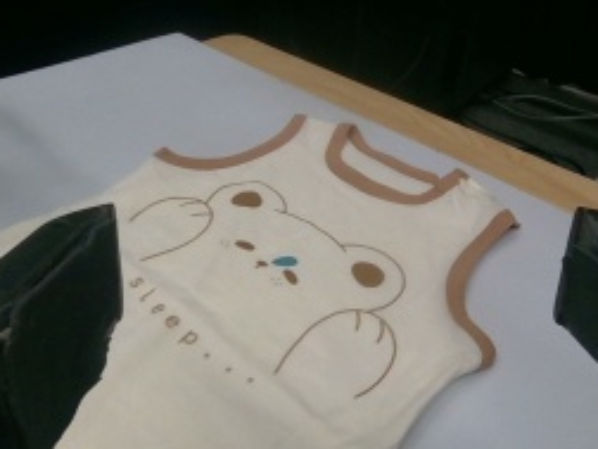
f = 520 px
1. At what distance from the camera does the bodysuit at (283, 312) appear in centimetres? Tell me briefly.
About 30.1 cm from the camera.
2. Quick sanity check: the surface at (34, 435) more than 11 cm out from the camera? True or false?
false
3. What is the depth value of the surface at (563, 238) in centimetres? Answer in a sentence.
That's 36.9 cm.
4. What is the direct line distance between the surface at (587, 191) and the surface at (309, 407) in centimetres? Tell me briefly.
About 34.0 cm.
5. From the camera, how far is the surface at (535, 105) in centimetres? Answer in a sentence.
Its depth is about 200.2 cm.
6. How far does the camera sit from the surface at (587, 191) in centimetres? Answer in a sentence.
It's about 45.6 cm away.
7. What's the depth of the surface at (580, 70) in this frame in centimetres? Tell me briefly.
Depth: 198.5 cm.
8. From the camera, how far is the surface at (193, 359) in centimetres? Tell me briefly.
Somewhere near 27.3 cm.
